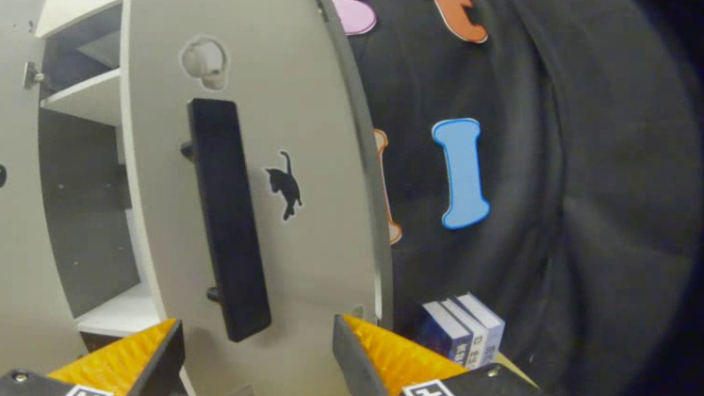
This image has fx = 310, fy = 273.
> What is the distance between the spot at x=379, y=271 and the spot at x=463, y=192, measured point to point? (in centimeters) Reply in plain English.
The spot at x=463, y=192 lies at a distance from the spot at x=379, y=271 of about 52.7 centimeters.
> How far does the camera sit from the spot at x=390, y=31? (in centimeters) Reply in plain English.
Seen from the camera, the spot at x=390, y=31 lies at a depth of 72.7 centimeters.
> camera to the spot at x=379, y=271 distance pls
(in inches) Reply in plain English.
Looking through the camera, the spot at x=379, y=271 is about 14.9 inches away.
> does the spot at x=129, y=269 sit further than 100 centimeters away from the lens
No
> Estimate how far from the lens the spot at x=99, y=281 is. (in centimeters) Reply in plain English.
The spot at x=99, y=281 sits 45.7 centimeters from the camera.
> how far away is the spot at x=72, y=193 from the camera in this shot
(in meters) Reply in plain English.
The range from the camera to the spot at x=72, y=193 is 0.404 meters.
